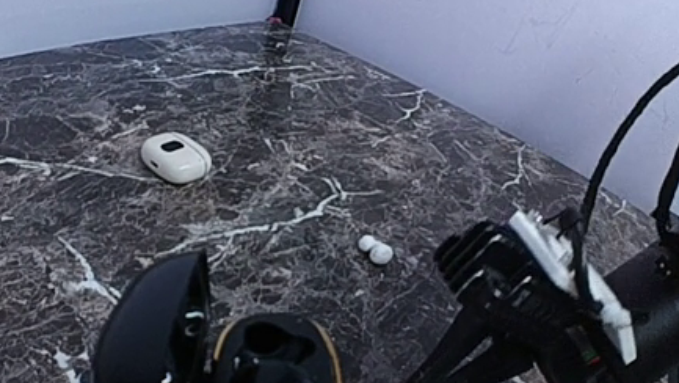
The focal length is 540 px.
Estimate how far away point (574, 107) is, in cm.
71.3
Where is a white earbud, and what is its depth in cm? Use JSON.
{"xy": [369, 244], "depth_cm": 39.2}
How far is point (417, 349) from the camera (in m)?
0.321
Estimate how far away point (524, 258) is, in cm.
15.7
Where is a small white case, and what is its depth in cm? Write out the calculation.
Position in the image: (173, 156)
Edges: (150, 138), (201, 176)
Span in pixels = sqrt((201 - 150)^2 + (176 - 138)^2) = 64 px
Real span ≈ 5.0 cm
Depth = focal length * real span / span in pixels = 540 * 5.0 / 64 = 42.2 cm
